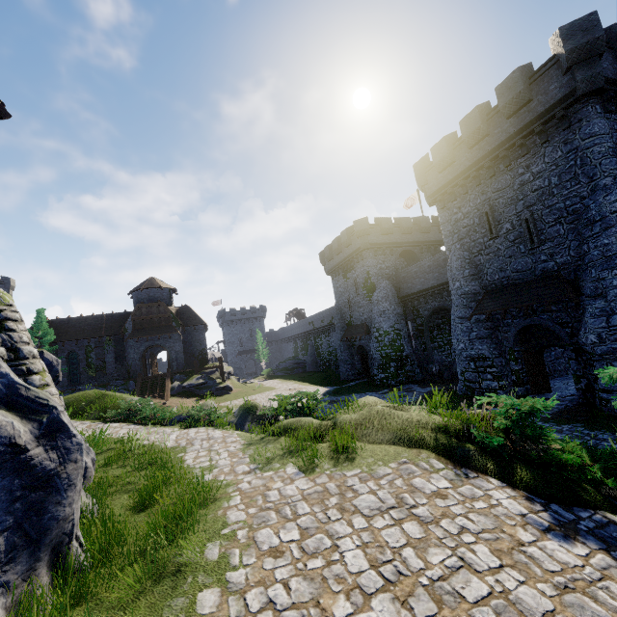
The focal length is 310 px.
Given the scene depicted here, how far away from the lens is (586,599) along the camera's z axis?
10.9ft

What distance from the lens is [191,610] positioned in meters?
3.32

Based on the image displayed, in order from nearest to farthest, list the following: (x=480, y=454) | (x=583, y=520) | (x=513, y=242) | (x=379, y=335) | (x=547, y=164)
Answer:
(x=583, y=520)
(x=480, y=454)
(x=547, y=164)
(x=513, y=242)
(x=379, y=335)

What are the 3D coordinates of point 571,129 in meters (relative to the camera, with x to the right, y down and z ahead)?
(12.41, -8.45, 14.57)

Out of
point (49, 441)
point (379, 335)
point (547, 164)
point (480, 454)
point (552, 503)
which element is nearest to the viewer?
point (49, 441)

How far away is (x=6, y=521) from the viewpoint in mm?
3174

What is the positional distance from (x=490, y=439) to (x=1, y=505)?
752 centimetres

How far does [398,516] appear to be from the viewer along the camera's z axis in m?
4.68

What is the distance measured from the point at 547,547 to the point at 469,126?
69.2ft

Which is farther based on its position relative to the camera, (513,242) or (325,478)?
(513,242)

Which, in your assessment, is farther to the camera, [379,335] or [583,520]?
[379,335]

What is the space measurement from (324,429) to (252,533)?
4.02m

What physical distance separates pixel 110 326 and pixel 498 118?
44910 millimetres

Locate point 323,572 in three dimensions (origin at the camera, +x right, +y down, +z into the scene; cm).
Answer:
(18, 323, 378)

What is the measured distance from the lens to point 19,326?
25.7ft

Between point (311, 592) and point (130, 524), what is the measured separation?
3.44 meters

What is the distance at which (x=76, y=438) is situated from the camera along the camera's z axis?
13.2ft

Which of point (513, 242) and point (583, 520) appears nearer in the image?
point (583, 520)

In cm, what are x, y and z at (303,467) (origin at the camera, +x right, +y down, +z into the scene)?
(-11, 338, 658)

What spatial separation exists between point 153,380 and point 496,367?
112 ft

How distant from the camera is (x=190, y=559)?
160 inches

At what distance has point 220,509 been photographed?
17.3ft

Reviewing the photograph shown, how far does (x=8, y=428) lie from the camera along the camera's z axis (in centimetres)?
346
